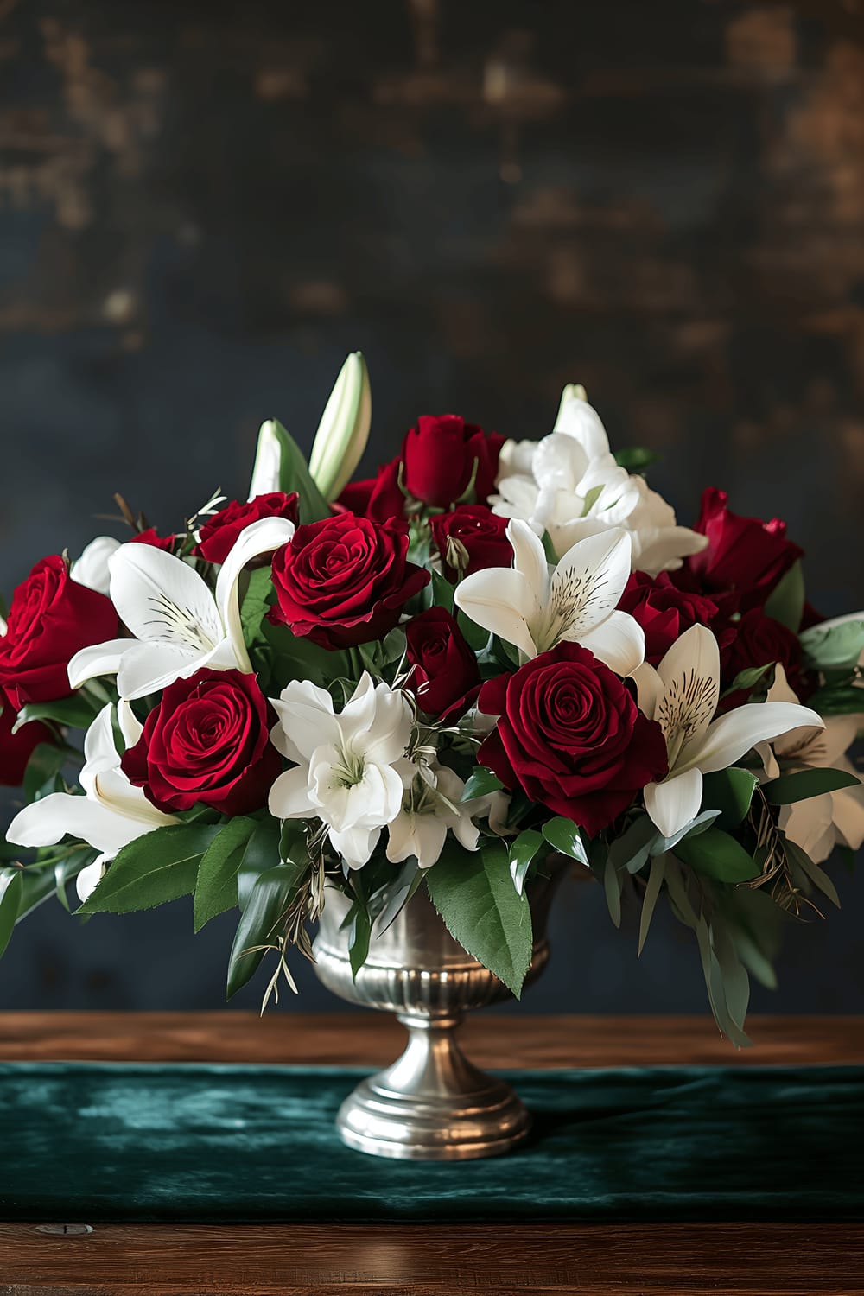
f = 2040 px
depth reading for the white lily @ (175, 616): 103.3 centimeters.
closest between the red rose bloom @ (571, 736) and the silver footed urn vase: The red rose bloom.
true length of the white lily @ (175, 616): 13.8 centimeters.
